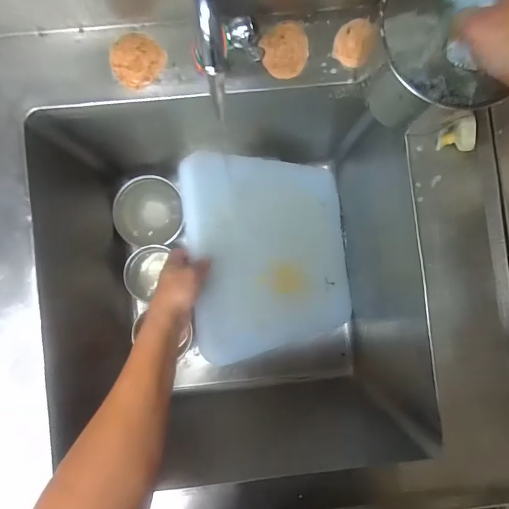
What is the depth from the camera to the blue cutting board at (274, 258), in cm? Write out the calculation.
Edge pixels: (232, 154), (232, 364)
Physical span parallel to the image plane: about 39.8 cm
Apparent span = 364 - 154 = 210 px
Focal length: about 360 px
Depth = focal length * physical span / apparent span = 360 * 39.8 / 210 = 68.2 cm
